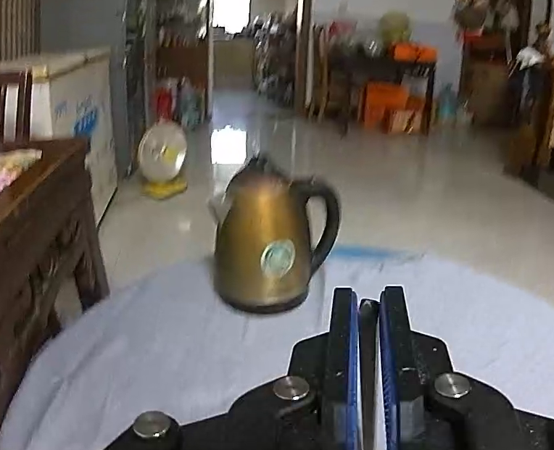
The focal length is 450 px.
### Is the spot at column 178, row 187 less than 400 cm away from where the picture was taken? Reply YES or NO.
YES

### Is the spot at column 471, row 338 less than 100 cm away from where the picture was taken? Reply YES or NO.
YES

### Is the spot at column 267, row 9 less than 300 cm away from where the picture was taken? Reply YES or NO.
NO

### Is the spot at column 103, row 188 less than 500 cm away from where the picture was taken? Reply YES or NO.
YES

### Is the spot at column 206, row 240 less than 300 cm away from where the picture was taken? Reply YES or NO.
YES

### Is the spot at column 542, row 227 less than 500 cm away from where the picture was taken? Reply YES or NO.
YES

